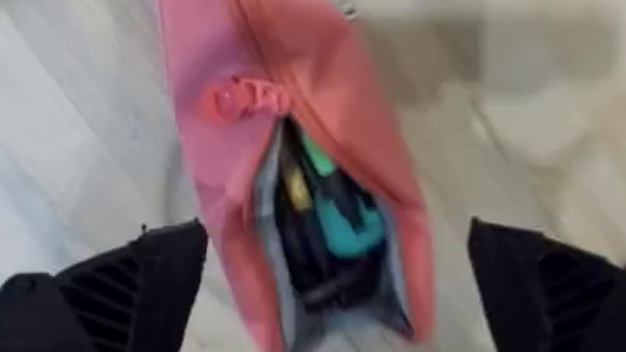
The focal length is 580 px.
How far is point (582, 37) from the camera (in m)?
0.292
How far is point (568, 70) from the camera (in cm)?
29.7
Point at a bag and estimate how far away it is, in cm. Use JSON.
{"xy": [279, 101], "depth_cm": 21.8}
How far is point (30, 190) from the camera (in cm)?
32.6
